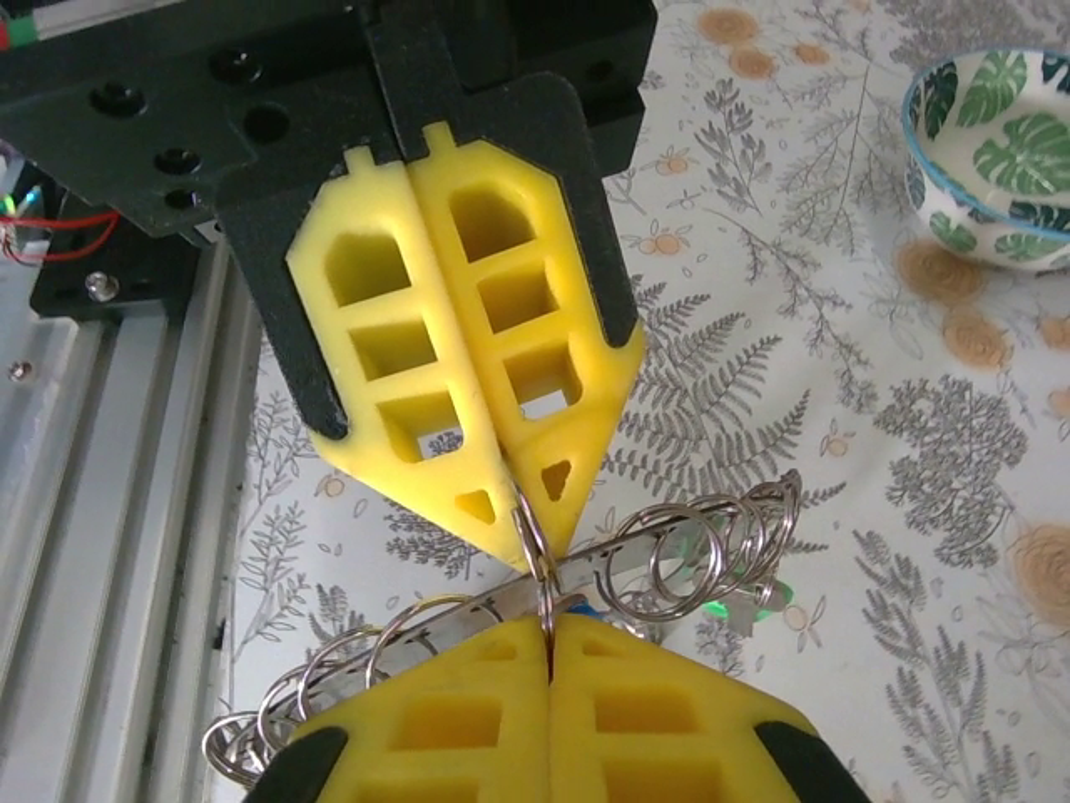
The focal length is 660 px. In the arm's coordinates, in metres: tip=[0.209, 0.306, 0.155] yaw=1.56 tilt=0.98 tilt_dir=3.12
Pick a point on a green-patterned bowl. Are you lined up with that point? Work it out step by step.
Green-patterned bowl: at (987, 116)
Where the gripper would land if lowered straight down: (540, 731)
Offset right in the image ≈ 0.227 m
Offset up in the image ≈ 0.265 m
Image right, in the arm's axes = (cos(yaw), sin(yaw)) = (cos(1.56), sin(1.56)) = (0.011, 1.000)
Image up, in the arm's axes = (-sin(yaw), cos(yaw)) = (-1.000, 0.011)
Move = offset right * image right + offset up * image up = 0.227 * (0.011, 1.000) + 0.265 * (-1.000, 0.011) = (-0.263, 0.230) m
Target = tip + move = (0.209, 0.306) + (-0.263, 0.230) = (-0.054, 0.536) m
Length of the move = sqrt((-0.263)^2 + 0.230^2) = 0.349 m
Lined up (within 0.02 m)? 0.349 >= 0.02, so no
